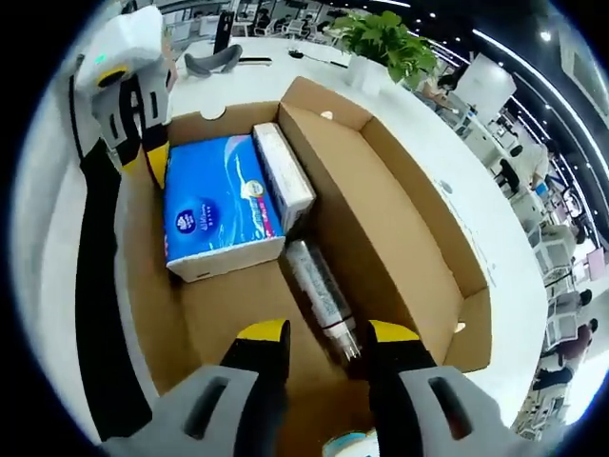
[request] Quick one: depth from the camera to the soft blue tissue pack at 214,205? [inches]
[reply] 5.5in
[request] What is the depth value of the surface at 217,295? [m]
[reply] 0.160m
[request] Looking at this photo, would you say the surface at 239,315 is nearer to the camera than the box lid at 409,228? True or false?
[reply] true
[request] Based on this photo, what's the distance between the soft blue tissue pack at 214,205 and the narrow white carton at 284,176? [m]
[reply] 0.063m
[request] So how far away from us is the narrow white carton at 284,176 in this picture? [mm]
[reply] 167mm
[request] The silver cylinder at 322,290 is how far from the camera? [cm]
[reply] 16.2cm
